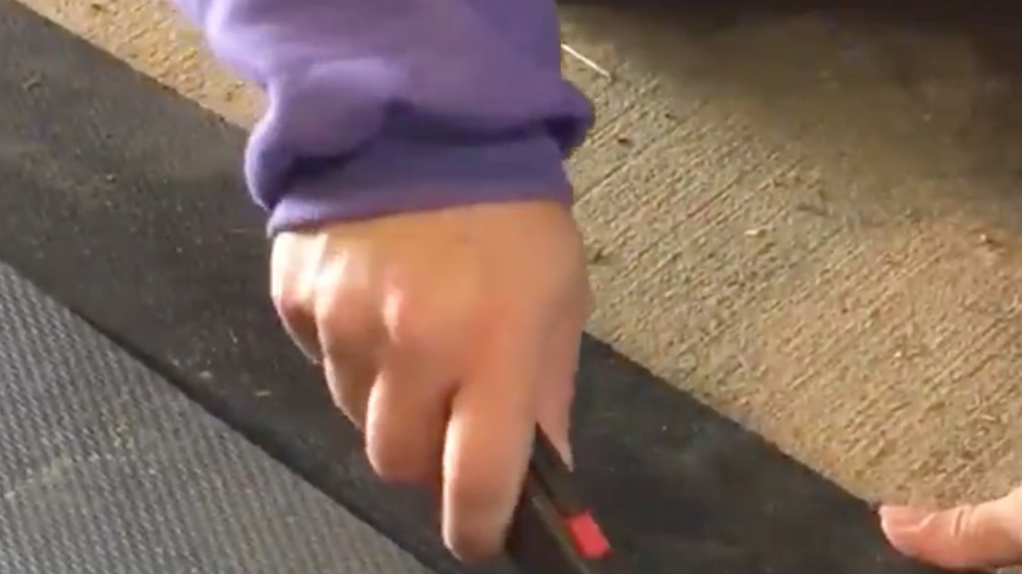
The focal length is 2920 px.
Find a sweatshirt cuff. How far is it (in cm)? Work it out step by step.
Position in the image: (420, 178)
Opposite edges: (278, 197), (563, 162)
Size in the image = sqrt((563 - 278)^2 + (197 - 162)^2) = 287 px
True size ≈ 8.5 cm
Distance from the camera = focal length * true size / size in the image = 2920 * 8.5 / 287 = 86.5 cm
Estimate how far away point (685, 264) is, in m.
1.18
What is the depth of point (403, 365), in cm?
84.2
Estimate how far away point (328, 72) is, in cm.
85.9
